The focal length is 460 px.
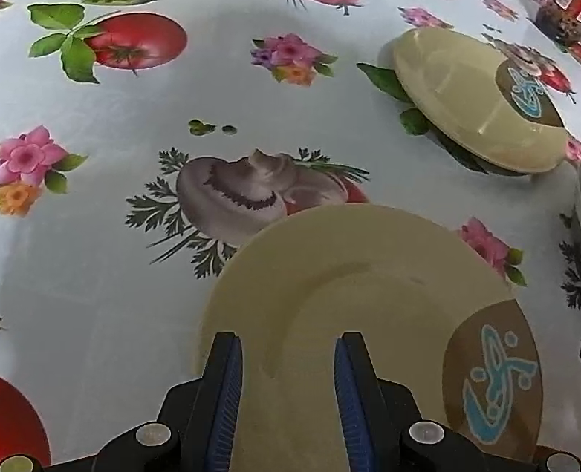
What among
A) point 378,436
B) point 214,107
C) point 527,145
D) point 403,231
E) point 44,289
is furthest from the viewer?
point 527,145

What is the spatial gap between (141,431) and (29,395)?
10.2 cm

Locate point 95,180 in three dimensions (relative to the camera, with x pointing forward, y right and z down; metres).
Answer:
(0.204, -0.093, -0.026)

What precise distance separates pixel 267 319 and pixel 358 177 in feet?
0.352

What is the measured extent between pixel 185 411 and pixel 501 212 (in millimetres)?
234

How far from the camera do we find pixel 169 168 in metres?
0.219

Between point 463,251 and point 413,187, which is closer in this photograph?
point 463,251

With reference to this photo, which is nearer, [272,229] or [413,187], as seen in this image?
[272,229]

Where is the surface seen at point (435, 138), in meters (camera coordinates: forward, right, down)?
(0.281, 0.093, -0.063)

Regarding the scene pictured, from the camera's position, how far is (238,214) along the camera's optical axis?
8.42 inches

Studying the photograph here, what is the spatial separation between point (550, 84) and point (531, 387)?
0.341 metres

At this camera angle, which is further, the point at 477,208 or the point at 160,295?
the point at 477,208

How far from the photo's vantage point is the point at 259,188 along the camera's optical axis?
225 millimetres

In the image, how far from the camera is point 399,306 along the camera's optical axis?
0.191 m

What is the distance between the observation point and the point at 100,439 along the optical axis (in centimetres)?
14.7

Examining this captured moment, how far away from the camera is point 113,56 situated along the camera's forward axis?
25.3 cm

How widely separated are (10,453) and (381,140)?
249 millimetres

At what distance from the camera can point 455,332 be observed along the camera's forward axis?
0.621 feet

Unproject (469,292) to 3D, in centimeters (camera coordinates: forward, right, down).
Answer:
(19.7, 8.2, 2.6)

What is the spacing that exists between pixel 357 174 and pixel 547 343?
0.465 feet

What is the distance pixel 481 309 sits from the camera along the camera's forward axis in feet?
0.635

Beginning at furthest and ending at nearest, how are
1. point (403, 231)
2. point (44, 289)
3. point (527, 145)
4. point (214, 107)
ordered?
point (527, 145), point (214, 107), point (403, 231), point (44, 289)

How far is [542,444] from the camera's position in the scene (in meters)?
0.185
